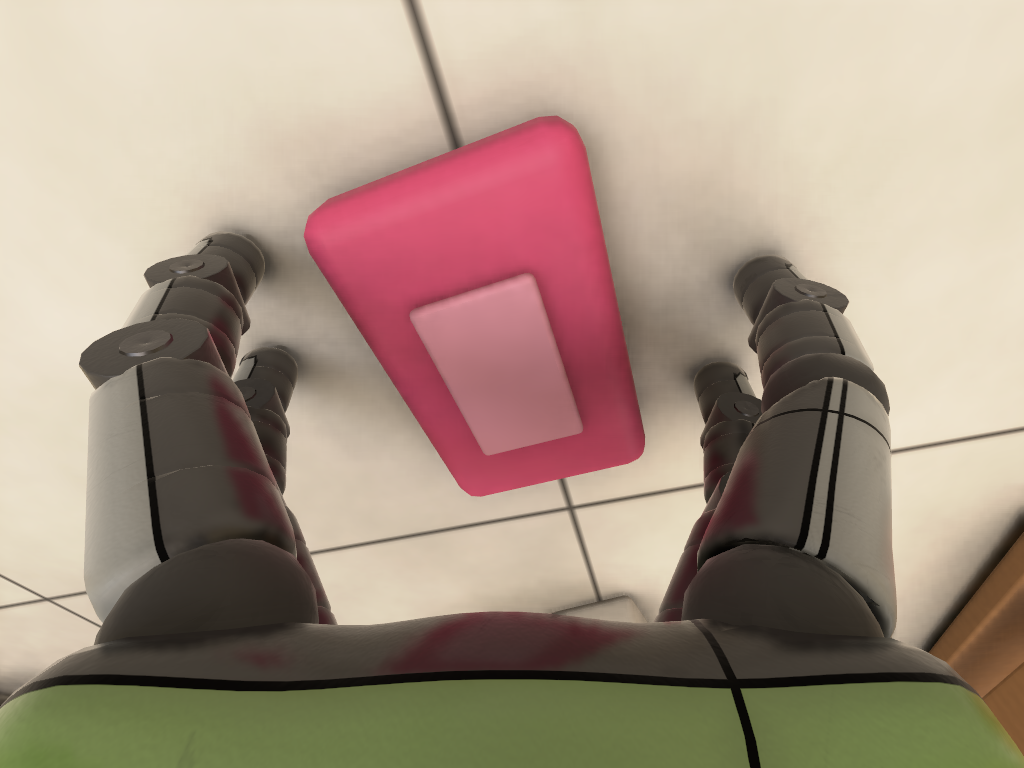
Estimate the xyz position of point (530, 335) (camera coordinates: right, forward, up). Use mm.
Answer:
(5, 111, 12)

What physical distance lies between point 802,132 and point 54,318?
0.220 meters

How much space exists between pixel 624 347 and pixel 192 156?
12.2 centimetres

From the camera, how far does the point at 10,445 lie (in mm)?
169

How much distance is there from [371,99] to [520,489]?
0.484 feet

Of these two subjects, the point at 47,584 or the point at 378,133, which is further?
the point at 47,584

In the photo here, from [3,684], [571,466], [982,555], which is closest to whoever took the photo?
[571,466]

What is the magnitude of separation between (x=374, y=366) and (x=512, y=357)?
0.058m

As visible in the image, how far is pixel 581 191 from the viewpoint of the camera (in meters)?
0.095

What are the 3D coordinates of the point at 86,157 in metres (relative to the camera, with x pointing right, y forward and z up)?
(-0.106, 0.108, 0.056)

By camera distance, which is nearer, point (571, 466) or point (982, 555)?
point (571, 466)

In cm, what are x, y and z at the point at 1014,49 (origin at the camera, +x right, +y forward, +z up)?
(11.2, 9.7, 7.5)

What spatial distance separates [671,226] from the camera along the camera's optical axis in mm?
120

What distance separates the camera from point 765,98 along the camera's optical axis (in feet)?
0.334

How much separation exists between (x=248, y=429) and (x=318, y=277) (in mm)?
77

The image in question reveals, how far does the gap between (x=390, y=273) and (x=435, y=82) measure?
4.4 centimetres

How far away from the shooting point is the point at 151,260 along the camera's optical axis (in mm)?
124

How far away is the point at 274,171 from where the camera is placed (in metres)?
0.110

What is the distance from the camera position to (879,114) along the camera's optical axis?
4.10 inches

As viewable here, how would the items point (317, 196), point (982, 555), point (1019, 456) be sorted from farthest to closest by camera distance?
point (982, 555), point (1019, 456), point (317, 196)

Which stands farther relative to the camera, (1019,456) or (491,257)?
(1019,456)

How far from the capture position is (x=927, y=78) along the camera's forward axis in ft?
0.327

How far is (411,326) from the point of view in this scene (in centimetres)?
11.3
